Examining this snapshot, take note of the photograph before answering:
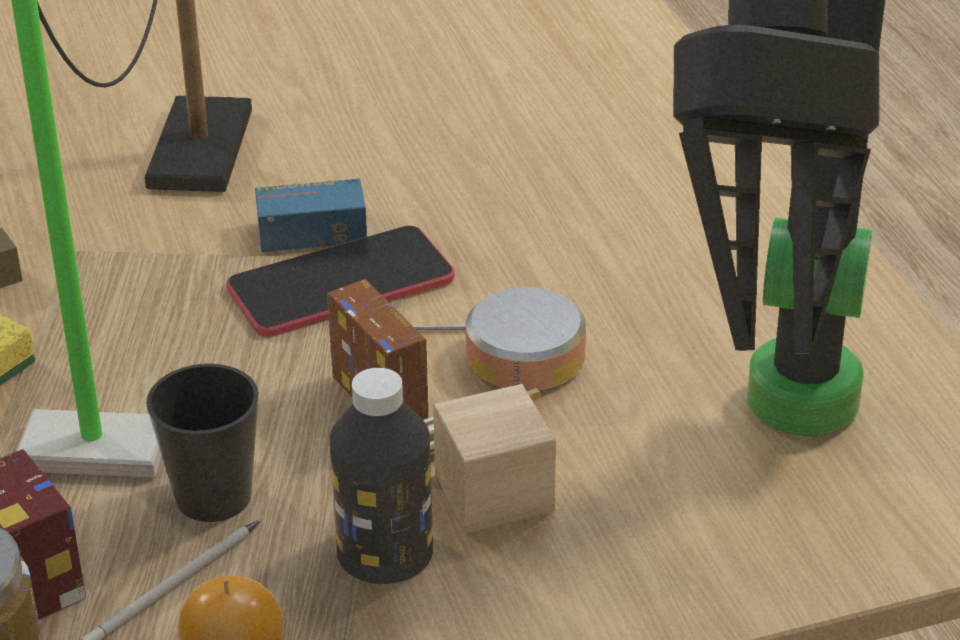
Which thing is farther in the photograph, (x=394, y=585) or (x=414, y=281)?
(x=414, y=281)

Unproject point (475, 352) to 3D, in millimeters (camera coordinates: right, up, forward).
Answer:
(-3, -23, 1451)

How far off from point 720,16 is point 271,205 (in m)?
1.774

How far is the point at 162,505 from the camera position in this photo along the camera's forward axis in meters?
1.359

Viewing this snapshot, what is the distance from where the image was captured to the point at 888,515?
1347 millimetres

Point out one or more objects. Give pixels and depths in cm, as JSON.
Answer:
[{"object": "can", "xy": [525, 338], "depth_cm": 144.4}, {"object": "box", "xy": [376, 342], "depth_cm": 137.6}]

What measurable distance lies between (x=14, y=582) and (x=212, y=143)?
620 mm

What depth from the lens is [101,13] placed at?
1.901 metres

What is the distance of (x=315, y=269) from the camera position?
5.109 ft

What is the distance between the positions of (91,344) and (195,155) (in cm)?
23.7

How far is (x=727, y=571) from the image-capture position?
1307mm

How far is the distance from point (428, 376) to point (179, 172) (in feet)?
1.041

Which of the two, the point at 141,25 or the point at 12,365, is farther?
the point at 141,25

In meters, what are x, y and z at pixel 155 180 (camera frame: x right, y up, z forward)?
(-0.258, 0.111, 1.654)

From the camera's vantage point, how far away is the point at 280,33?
1.868 m

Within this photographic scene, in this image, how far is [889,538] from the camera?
1330 millimetres

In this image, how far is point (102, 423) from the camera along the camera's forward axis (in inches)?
55.25

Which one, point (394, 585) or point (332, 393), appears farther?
point (332, 393)
